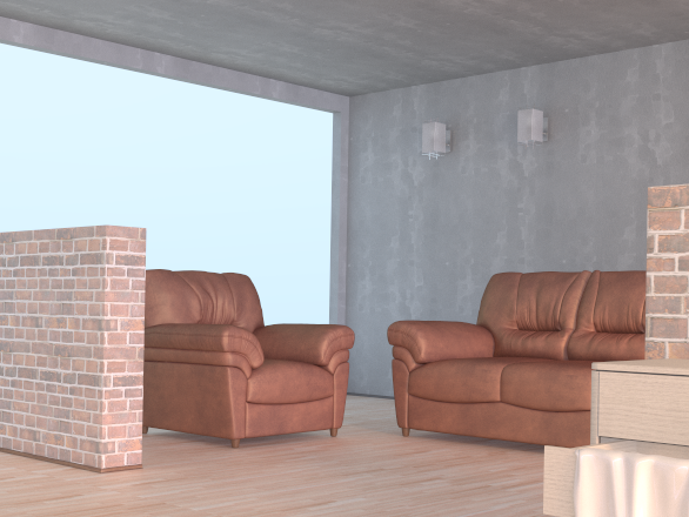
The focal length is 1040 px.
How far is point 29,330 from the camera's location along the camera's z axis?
494 cm

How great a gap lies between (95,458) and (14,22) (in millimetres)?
3315

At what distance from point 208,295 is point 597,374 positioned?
3.95 metres

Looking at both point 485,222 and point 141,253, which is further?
point 485,222

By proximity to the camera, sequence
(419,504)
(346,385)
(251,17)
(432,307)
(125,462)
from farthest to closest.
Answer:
(432,307)
(251,17)
(346,385)
(125,462)
(419,504)

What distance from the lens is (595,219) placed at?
699 centimetres

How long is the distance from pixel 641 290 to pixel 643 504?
385 centimetres

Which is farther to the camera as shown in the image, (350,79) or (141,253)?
(350,79)

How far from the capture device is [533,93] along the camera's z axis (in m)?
7.41

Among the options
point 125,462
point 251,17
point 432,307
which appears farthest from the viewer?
point 432,307

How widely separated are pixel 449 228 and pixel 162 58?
7.92ft

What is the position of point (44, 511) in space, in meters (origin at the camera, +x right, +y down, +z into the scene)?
(-1.03, 0.88, 3.64)

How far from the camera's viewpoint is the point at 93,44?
23.2 ft

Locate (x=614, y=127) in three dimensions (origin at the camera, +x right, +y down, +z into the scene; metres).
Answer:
(1.81, -0.88, 6.93)

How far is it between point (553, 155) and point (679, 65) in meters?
1.07

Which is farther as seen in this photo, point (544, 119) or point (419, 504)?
point (544, 119)

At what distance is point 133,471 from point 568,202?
3.83m

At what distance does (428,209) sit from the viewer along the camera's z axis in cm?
806

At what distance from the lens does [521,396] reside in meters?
5.23

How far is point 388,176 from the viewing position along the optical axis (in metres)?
8.37

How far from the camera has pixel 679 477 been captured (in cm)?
188

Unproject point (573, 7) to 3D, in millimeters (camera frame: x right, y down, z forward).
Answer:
(1315, -1442, 5983)

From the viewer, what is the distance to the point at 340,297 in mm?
8619
